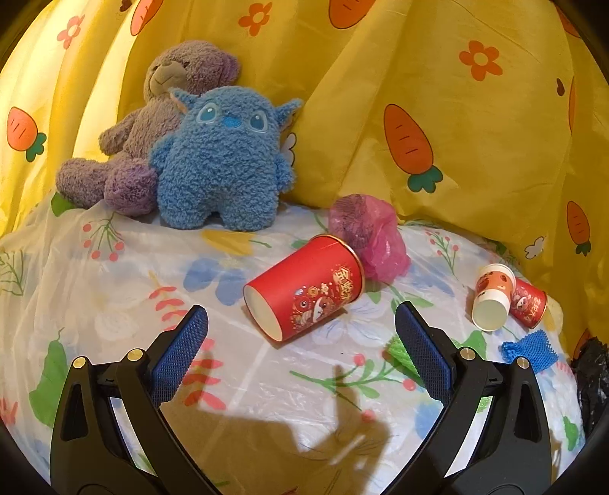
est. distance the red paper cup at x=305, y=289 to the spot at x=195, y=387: 4.3 inches.
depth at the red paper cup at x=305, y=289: 6.4 inches.
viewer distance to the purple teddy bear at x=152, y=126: 12.0 inches.
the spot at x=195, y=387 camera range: 5.0 inches.
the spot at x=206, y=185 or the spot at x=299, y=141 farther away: The spot at x=299, y=141.
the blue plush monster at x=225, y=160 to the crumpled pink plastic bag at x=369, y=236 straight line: 7.2 inches.
